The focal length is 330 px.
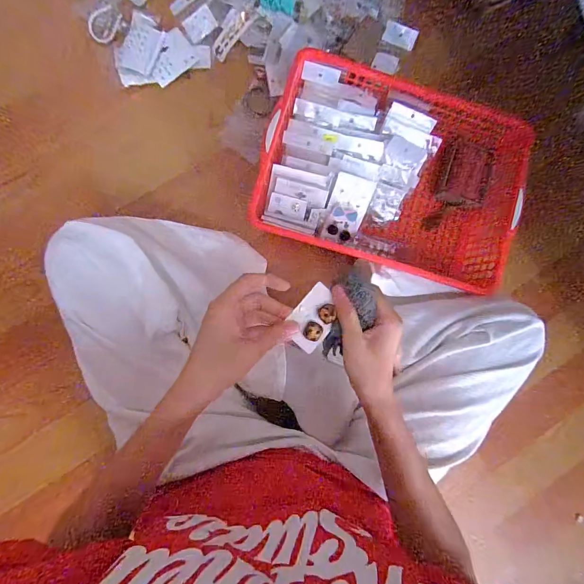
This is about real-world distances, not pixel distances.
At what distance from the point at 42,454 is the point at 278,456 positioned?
44.1 cm

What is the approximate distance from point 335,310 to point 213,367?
13.2 centimetres

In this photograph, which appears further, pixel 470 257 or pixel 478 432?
pixel 470 257

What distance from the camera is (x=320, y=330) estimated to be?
0.34 m

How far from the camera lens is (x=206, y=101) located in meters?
0.59

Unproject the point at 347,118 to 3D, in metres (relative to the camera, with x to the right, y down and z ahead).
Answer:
(0.093, -0.294, 0.561)

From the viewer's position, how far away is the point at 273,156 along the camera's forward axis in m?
0.52

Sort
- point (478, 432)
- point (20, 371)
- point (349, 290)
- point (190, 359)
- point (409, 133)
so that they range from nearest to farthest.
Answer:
point (190, 359), point (349, 290), point (478, 432), point (409, 133), point (20, 371)

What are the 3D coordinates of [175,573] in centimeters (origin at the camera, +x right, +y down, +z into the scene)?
(-8.2, 19.9, 23.5)

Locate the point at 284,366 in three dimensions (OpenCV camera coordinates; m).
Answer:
(-0.011, 0.104, 0.468)

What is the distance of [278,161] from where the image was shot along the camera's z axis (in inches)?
20.56

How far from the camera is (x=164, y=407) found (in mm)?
286

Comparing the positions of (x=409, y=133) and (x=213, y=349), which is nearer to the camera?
(x=213, y=349)

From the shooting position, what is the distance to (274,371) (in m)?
0.47

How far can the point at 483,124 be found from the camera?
55.0 cm

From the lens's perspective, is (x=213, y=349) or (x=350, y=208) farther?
(x=350, y=208)

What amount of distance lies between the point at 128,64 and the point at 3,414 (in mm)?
633

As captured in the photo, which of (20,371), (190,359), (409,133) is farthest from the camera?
(20,371)

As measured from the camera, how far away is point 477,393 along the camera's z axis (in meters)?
0.47

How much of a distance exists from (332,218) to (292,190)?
79 mm

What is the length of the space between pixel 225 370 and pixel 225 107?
0.49 metres

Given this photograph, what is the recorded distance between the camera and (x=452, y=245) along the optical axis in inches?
23.35

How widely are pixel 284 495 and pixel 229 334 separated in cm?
22.0
